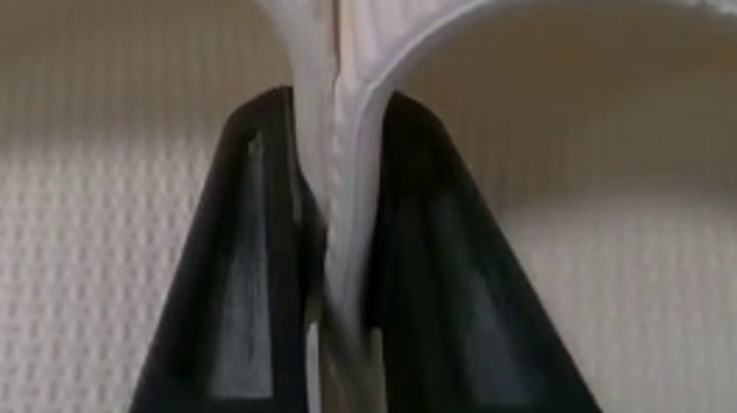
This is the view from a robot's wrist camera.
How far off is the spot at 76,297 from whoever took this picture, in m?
about 0.192m
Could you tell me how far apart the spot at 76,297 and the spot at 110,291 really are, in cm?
about 0.7cm
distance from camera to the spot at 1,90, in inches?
about 8.1in
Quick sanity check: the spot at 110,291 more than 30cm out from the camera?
no
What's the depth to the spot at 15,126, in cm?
about 20.6cm
